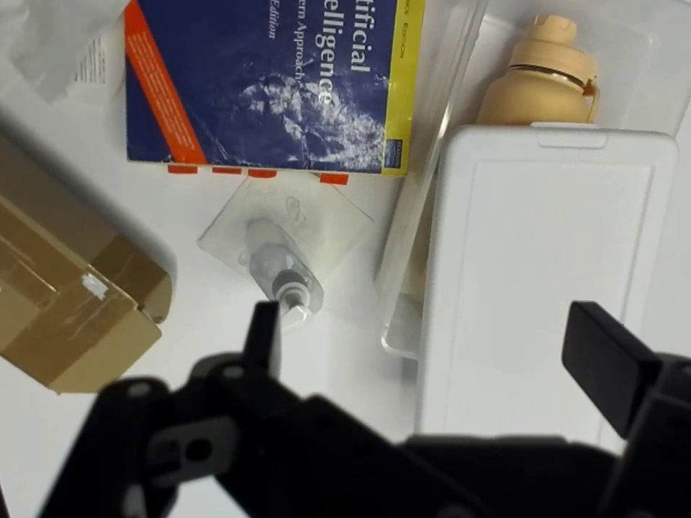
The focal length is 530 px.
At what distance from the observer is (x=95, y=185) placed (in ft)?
1.537

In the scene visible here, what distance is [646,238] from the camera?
0.459 meters

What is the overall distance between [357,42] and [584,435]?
40.8cm

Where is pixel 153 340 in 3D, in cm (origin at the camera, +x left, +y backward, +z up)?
(17.3, -47.0, -7.4)

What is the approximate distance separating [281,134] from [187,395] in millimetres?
369

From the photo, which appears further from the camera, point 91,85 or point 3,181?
point 91,85

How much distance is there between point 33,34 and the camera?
0.413 metres

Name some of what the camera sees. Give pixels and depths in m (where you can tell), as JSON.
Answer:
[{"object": "white lid", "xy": [540, 288], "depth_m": 0.453}, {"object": "thin pale sheet", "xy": [340, 227], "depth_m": 0.533}, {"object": "clear container", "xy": [684, 68]}, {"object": "book", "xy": [267, 79], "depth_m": 0.440}]

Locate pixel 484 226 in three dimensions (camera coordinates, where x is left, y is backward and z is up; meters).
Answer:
(-0.110, -0.425, 0.025)

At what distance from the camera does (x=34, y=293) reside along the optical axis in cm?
42.9

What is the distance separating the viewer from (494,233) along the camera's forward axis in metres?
0.429

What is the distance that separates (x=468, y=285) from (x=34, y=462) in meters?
0.469

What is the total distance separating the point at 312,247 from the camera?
0.532m

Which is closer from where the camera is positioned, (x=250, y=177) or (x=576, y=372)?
(x=576, y=372)

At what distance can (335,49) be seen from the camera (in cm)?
44.7

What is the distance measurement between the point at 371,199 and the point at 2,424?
16.96 inches

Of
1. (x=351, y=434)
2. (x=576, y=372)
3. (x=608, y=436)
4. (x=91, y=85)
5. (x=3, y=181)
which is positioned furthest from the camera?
(x=608, y=436)

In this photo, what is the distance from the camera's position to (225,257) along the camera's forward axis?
51.5 centimetres
